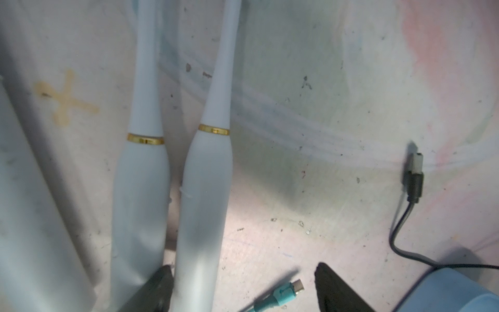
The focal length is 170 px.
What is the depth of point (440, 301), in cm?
14.7
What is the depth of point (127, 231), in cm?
7.5
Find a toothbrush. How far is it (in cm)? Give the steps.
Pixel: (205, 190)
Opposite edges: (188, 153), (232, 160)
Span in the image = sqrt((232 - 188)^2 + (160 - 153)^2) = 45 px
Physical span: about 2.1 cm
Distance = focal length * physical span / span in the image = 170 * 2.1 / 45 = 7.9 cm
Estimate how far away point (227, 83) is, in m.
0.084
